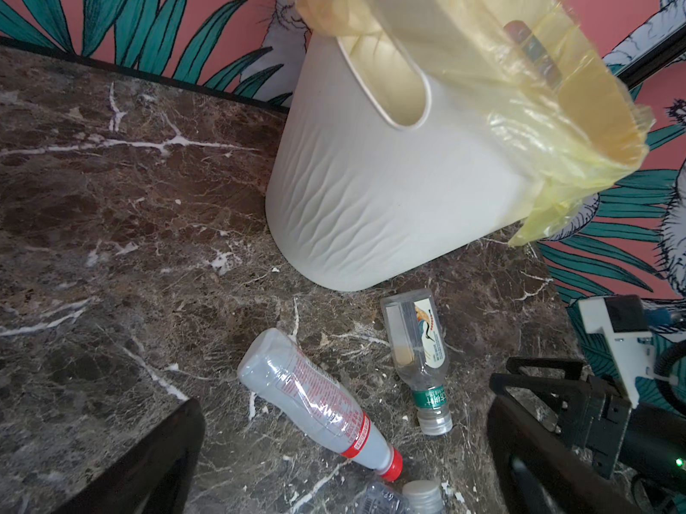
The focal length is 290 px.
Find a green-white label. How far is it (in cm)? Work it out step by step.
Location: (430, 398)
Edge pixels: (414, 401), (446, 395)
Size in the image = √((446 - 414)² + (401 - 395)²) = 33 px
Real size ≈ 3.9 cm
Depth = focal length · real size / size in the image = 290 · 3.9 / 33 = 34.3 cm
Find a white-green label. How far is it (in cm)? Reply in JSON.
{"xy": [430, 330], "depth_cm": 35.6}
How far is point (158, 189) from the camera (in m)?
0.335
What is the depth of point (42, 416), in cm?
22.7
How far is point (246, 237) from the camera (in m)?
0.362
